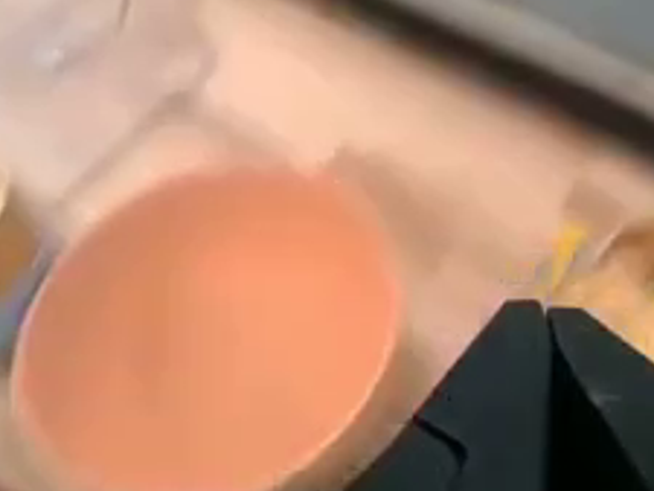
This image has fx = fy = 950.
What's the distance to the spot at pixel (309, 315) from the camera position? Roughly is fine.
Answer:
Its depth is about 42 cm.
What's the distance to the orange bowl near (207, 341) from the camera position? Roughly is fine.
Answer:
Its depth is about 43 cm.
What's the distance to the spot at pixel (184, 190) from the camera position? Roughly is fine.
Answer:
Its depth is about 41 cm.
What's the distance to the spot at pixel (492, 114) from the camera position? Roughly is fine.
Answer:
Its depth is about 49 cm.
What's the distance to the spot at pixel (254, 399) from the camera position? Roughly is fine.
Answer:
Its depth is about 42 cm.
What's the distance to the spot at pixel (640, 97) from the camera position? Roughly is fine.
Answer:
Its depth is about 45 cm.
